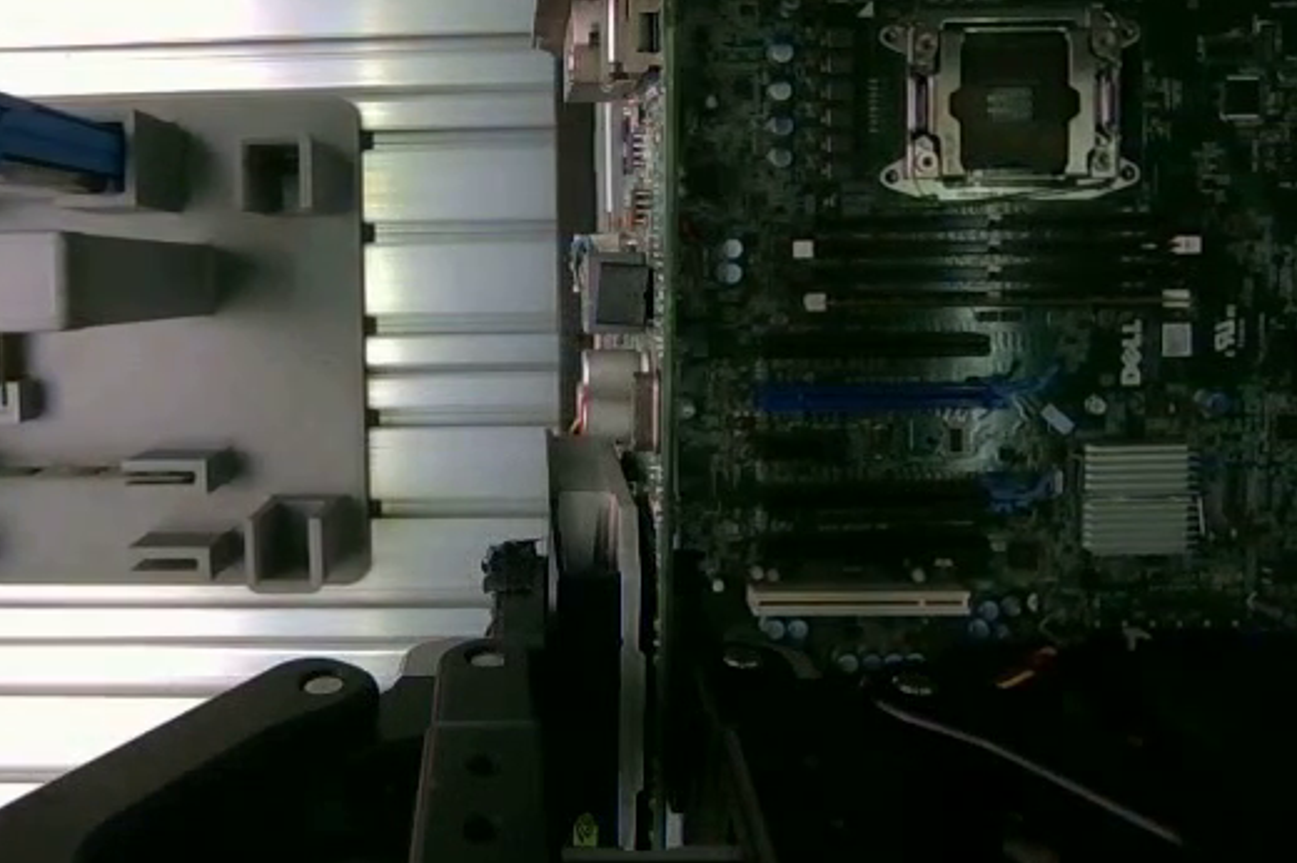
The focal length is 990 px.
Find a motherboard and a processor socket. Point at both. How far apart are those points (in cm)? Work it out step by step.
Motherboard: pixel (996, 235), depth ≈ 39.0 cm
Processor socket: pixel (1011, 91), depth ≈ 38.7 cm
Gap in the image plane ≈ 5.7 cm
Depth gap = 39.0 - 38.7 = 0.3 cm
Distance = √(gap in the image plane² + depth gap²) = √(5.7² + 0.3²) = 5.7 cm
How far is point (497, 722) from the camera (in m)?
0.093
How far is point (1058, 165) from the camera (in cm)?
38.7
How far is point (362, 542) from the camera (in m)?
0.424
